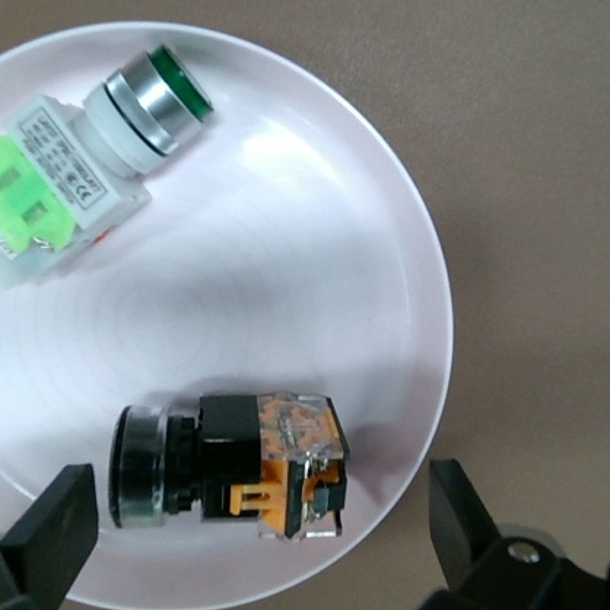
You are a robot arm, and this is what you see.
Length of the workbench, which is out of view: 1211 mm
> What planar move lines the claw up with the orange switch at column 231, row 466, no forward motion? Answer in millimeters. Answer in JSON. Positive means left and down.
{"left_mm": 8, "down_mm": -4}
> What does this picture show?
It shows two electrical switch-like components lying on a white plate, with your black gripper fingers at the bottom of the view.
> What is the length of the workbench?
The workbench is 1211 mm long.
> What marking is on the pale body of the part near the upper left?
It has a white label with dark printed text inside a rectangular border.
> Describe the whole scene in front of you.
A shiny white plate sits on a plain brownish surface, holding two switch-like electrical parts. One has a silver collar, a green tip and a bright green section, while the other is black with orange and clear plastic at one end. Your two black gripper fingers reach in from the bottom corners.
